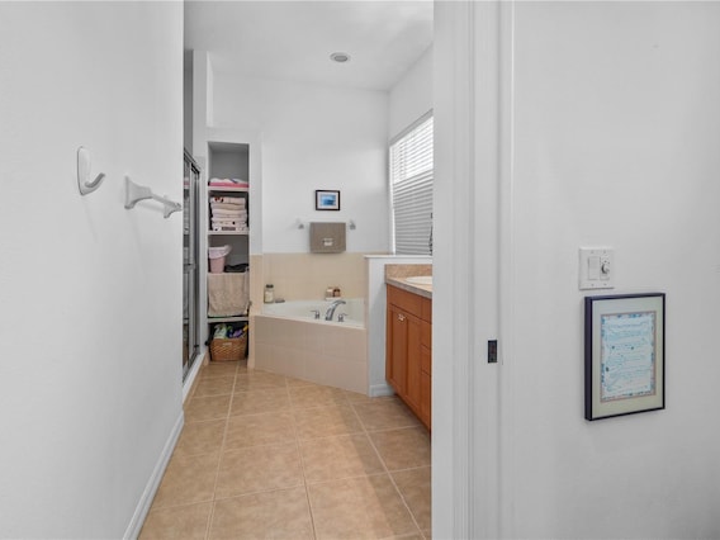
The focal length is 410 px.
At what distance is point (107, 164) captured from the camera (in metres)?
1.19

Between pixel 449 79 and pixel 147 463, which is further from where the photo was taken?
pixel 147 463

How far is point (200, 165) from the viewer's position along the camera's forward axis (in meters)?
3.51

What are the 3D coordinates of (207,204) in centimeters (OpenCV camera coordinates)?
(-136, -58, 361)

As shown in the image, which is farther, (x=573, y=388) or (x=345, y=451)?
(x=345, y=451)

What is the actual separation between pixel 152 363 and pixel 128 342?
365 millimetres

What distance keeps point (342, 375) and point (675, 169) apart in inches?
93.8

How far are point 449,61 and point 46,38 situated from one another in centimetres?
88

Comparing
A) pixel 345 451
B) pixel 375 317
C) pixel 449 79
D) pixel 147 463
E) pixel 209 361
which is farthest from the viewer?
pixel 209 361

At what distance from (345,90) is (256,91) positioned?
35.8 inches

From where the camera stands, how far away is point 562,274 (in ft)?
3.36

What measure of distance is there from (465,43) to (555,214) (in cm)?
46

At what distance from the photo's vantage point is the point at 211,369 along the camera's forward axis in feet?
11.3

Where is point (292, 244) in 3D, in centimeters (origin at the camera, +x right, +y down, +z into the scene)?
(-70, -27, 417)

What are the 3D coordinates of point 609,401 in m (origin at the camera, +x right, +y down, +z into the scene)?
(0.65, 0.34, 1.06)

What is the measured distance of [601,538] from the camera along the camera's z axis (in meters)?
1.09

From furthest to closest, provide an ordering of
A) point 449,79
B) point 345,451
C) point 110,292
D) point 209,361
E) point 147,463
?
point 209,361, point 345,451, point 147,463, point 110,292, point 449,79

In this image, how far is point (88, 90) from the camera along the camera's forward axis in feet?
3.44

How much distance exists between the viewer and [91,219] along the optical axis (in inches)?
42.6

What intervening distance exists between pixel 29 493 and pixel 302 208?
3.56 meters

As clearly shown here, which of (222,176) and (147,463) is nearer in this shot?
(147,463)

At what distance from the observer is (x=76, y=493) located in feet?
3.26

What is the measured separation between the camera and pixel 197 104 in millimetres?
3547
